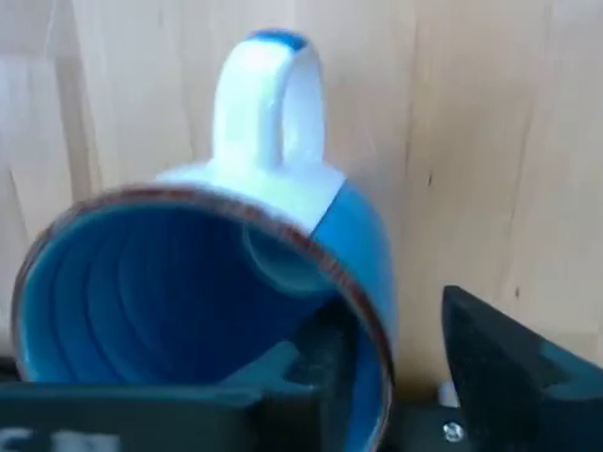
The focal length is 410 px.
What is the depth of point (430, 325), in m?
0.189
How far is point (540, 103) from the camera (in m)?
0.154
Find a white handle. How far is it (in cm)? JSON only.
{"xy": [269, 126], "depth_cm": 8.7}
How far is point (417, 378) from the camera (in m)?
0.198
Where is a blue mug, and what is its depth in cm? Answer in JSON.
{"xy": [179, 271], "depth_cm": 12.3}
